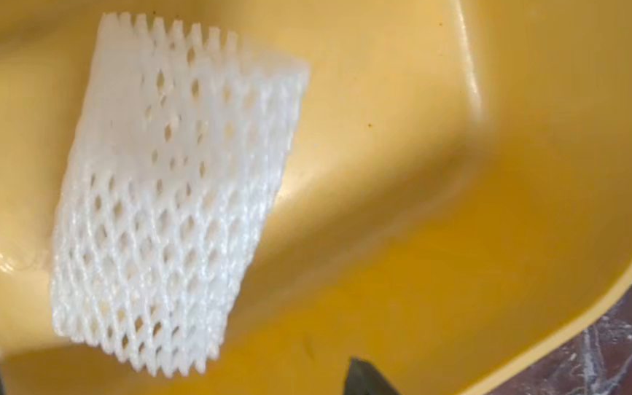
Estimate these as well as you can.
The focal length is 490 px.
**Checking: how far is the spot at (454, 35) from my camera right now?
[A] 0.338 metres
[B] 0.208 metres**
[B]

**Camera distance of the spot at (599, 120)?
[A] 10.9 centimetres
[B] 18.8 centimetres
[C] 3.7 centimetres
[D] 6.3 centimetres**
[B]

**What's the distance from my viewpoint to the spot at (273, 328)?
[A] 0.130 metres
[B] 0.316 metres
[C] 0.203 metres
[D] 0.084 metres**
[C]

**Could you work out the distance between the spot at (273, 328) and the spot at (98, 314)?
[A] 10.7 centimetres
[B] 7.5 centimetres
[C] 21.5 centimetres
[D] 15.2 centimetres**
[B]

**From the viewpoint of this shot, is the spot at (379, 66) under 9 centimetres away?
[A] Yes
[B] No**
[B]

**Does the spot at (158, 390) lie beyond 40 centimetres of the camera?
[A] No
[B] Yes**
[A]

